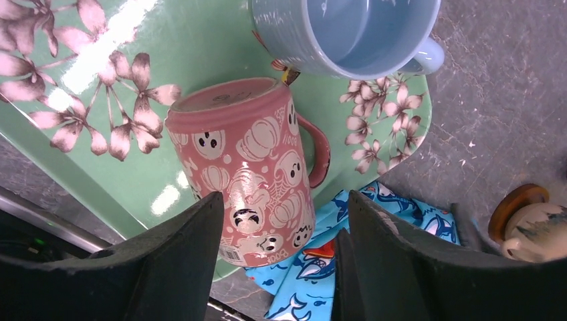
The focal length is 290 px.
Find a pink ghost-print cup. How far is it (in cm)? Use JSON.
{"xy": [248, 167], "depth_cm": 17.1}
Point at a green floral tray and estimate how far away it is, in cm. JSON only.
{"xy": [200, 40], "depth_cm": 21.3}
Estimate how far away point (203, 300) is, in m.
0.11
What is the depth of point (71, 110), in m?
0.20
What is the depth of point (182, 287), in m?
0.09
